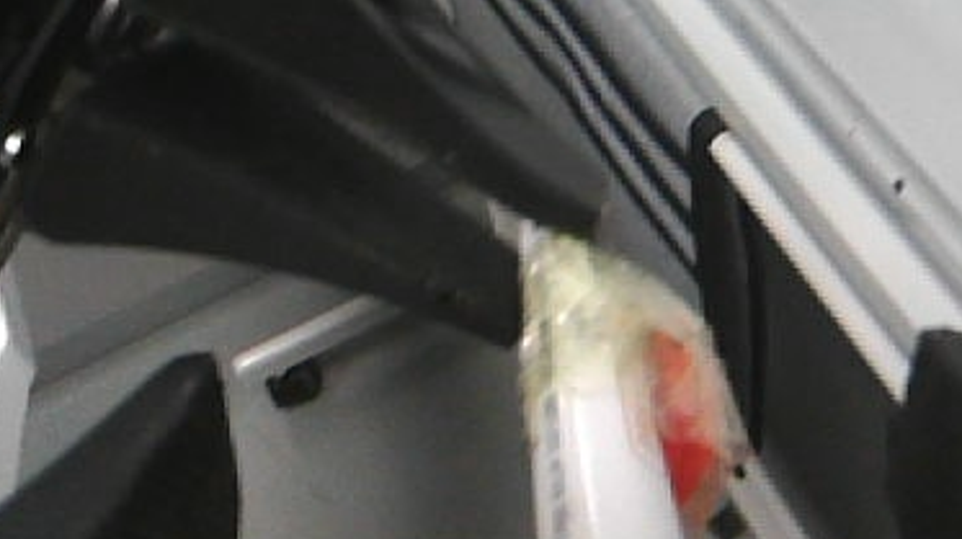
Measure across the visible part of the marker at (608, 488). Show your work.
Physical size ≈ 1.3 cm
Edge pixels: (534, 497), (670, 482)
Size in pixels = √((670 - 534)² + (497 - 482)²) = 137 px
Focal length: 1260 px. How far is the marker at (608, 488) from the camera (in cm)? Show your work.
Distance from the camera = focal length × physical size / size in pixels = 1260 × 1.3 / 137 = 12.0 cm
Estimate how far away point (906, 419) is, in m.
0.110
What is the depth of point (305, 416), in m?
1.283
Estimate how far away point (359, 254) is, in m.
0.180
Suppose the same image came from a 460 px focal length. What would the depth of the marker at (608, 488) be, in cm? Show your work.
Distance from the camera = focal length × physical size / size in pixels = 460 × 1.3 / 137 = 4.4 cm
